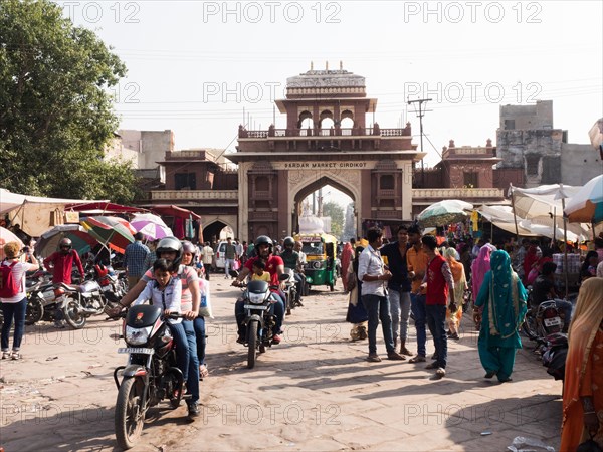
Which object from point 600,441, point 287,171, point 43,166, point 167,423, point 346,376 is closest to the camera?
point 600,441

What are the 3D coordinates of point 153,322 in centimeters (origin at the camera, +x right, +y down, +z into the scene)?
(-105, 69, 456)

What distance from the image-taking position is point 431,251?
6.87m

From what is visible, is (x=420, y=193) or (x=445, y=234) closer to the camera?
(x=445, y=234)

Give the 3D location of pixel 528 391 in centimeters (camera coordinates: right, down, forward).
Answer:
(207, 151, 589)

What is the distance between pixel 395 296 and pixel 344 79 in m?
30.1

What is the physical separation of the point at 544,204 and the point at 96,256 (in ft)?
32.6

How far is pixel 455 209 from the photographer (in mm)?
15500

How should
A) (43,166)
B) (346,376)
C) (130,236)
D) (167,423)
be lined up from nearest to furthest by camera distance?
(167,423), (346,376), (130,236), (43,166)

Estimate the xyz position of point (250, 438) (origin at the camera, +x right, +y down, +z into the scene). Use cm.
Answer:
(-36, 149, 452)

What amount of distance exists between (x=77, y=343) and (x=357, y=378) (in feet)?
14.4

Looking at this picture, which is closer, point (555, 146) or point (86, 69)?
point (86, 69)

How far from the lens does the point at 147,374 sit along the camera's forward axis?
452 cm

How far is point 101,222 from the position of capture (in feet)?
39.4

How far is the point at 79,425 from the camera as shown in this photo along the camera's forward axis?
493 cm

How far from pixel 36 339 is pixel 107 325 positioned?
1.51 m

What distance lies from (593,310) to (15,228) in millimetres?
13172

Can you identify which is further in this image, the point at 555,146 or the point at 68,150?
the point at 555,146

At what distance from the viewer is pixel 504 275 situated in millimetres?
6543

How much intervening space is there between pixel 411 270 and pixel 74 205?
9.26 m

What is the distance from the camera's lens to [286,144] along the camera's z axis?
114ft

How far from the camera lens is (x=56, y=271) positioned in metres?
10.1

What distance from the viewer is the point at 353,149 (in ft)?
113
